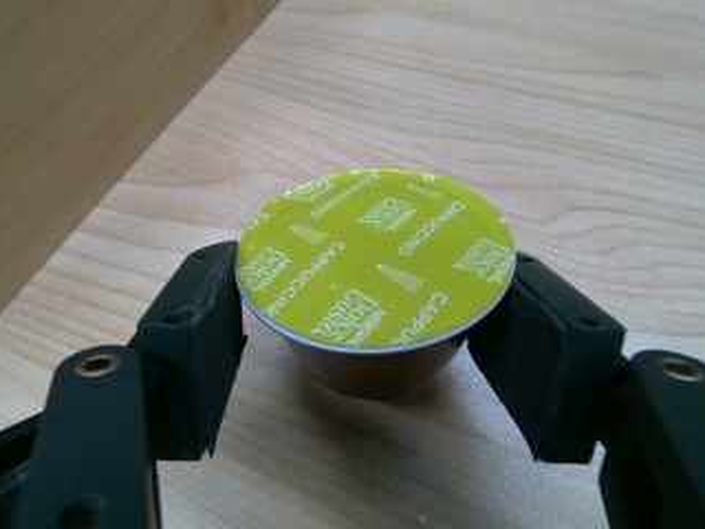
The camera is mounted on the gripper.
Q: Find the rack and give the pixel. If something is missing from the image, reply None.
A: None
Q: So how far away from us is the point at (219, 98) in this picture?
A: Approximately 18 cm.
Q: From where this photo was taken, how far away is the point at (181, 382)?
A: Approximately 7 cm.
